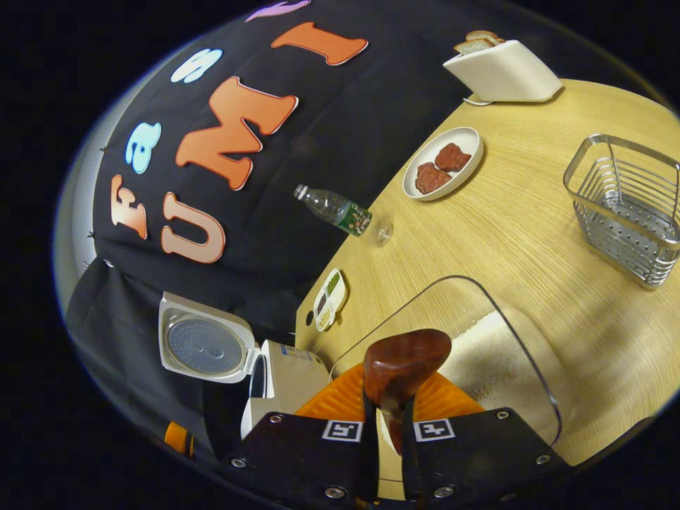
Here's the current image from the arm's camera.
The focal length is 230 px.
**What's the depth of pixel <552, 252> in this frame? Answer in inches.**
6.0 inches

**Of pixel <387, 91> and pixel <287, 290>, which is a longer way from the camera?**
pixel <287, 290>

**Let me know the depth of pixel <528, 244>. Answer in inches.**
7.2 inches

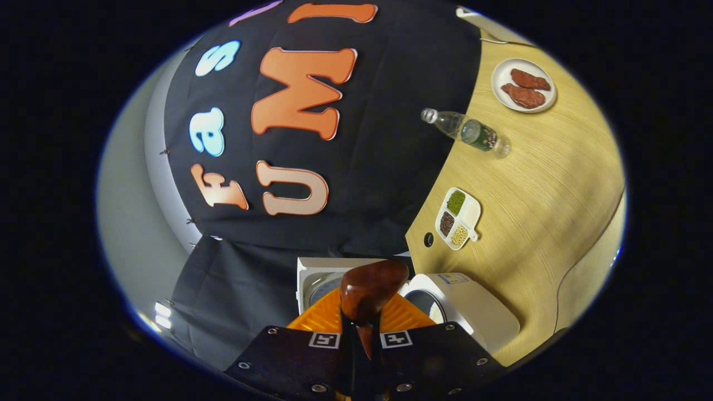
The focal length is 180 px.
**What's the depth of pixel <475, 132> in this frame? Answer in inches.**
9.9 inches

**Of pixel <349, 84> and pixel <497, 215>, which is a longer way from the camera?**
pixel <349, 84>

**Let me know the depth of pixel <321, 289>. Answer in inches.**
11.9 inches

